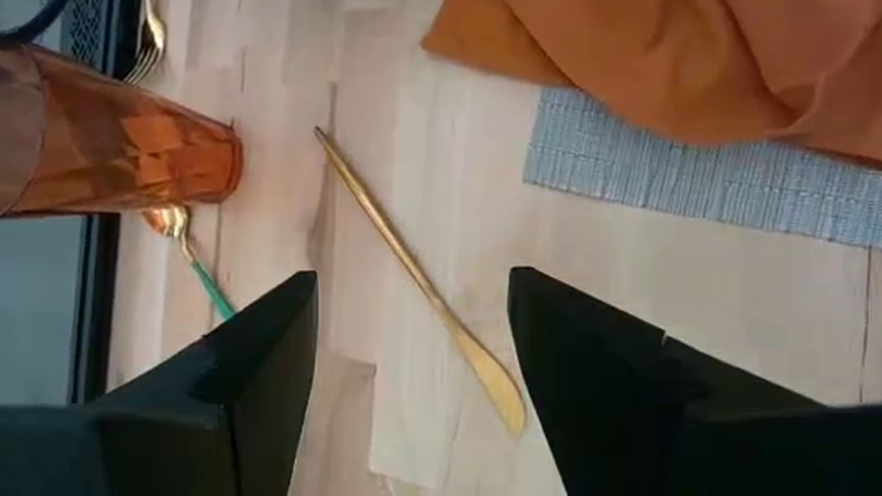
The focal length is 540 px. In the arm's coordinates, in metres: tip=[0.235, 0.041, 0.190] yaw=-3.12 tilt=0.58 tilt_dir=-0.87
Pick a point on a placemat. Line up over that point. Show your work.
Placemat: at (766, 186)
Spot straight below the gripper: (528, 267)
Error right in the picture ≈ 0.112 m
Error up in the picture ≈ 0.039 m
Picture right, in the arm's axes = (cos(yaw), sin(yaw)) = (cos(-3.12), sin(-3.12)) = (-1.000, -0.022)
Picture up, in the arm's axes = (-sin(yaw), cos(yaw)) = (0.022, -1.000)
Move = error right · picture right + error up · picture up = 0.112 · (-1.000, -0.022) + 0.039 · (0.022, -1.000) = (-0.111, -0.041) m
Goal = tip + move = (0.235, 0.041) + (-0.111, -0.041) = (0.124, 0.000) m
Distance to move = √((-0.111)² + (-0.041)²) = 0.118 m
Lined up already (within 0.02 m)? 0.118 ≥ 0.02, so no
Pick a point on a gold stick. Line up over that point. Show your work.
Gold stick: at (493, 377)
Spot straight below the gripper: (528, 267)
Error right in the picture ≈ -0.021 m
Error up in the picture ≈ -0.062 m
Picture right, in the arm's axes = (cos(yaw), sin(yaw)) = (cos(-3.12), sin(-3.12)) = (-1.000, -0.022)
Picture up, in the arm's axes = (-sin(yaw), cos(yaw)) = (0.022, -1.000)
Move = error right · picture right + error up · picture up = -0.021 · (-1.000, -0.022) + (-0.062) · (0.022, -1.000) = (0.020, 0.062) m
Goal = tip + move = (0.235, 0.041) + (0.020, 0.062) = (0.255, 0.103) m
Distance to move = √(0.020² + 0.062²) = 0.065 m
Lined up already (within 0.02 m)? 0.065 ≥ 0.02, so no
